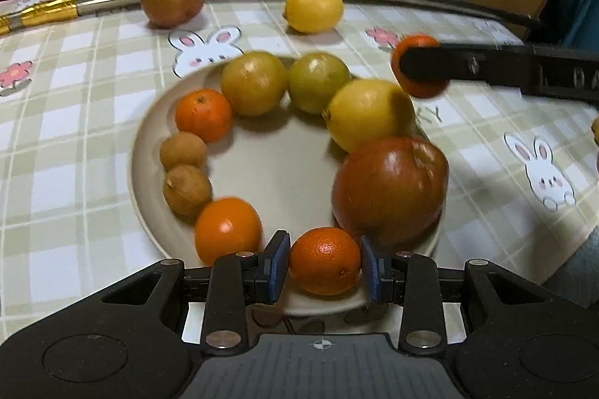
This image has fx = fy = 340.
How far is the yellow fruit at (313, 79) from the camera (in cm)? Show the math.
Physical span ≈ 4.6 cm
Edge pixels: (293, 103), (335, 56)
Span in pixels = √((335 - 293)² + (103 - 56)²) = 63 px
Depth = focal length · physical span / span in pixels = 340 · 4.6 / 63 = 24.8 cm
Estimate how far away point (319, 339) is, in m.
0.062
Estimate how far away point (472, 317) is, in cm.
7.6
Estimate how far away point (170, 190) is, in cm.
16.5
